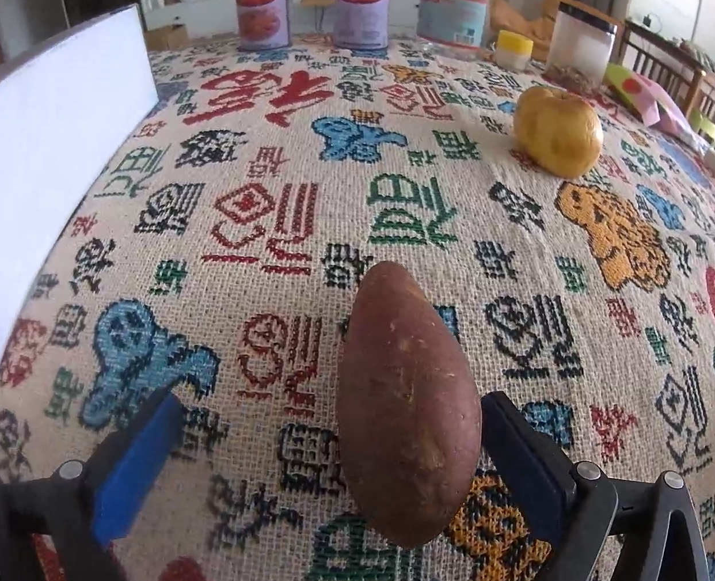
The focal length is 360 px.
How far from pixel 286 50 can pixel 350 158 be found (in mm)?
238

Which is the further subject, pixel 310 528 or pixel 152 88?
pixel 152 88

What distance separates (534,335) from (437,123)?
0.554 ft

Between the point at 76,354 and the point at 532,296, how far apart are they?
0.20 metres

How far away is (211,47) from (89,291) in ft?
1.31

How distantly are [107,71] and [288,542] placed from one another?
0.932 ft

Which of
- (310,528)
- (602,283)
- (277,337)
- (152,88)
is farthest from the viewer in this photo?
(152,88)

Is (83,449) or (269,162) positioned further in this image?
(269,162)

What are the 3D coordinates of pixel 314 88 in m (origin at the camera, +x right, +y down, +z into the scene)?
(-0.032, -0.166, 0.257)

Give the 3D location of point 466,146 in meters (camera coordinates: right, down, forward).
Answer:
(0.073, -0.093, 0.212)

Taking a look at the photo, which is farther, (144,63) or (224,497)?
(144,63)

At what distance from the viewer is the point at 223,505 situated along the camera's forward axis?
0.09 meters

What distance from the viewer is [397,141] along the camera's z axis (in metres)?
0.21

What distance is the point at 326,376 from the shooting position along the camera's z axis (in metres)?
0.12

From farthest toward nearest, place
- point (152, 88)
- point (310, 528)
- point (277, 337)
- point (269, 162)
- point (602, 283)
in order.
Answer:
point (152, 88) > point (269, 162) > point (602, 283) > point (277, 337) > point (310, 528)

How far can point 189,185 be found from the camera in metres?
0.17

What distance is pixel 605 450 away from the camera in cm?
10.2

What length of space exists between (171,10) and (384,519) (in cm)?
308.2

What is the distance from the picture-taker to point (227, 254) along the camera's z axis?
0.15 m

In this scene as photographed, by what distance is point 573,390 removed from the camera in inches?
4.57

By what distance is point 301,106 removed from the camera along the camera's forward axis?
23.5 centimetres

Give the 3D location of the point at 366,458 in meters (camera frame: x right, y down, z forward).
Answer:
(0.003, 0.037, 0.073)

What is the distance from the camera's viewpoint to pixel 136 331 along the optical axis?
121 millimetres
